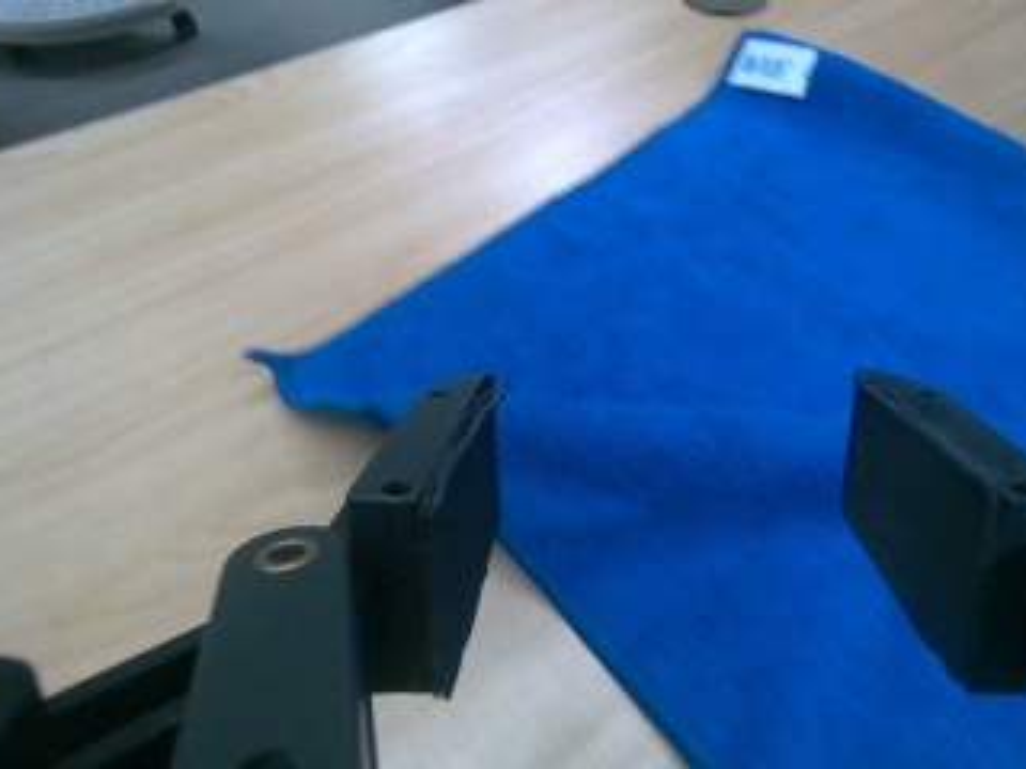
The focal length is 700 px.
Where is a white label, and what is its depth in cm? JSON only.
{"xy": [771, 68], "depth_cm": 31.5}
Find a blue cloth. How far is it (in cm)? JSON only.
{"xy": [822, 235], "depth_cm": 26.0}
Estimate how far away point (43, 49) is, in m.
1.528
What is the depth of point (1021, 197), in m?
0.273
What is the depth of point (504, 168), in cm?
29.1
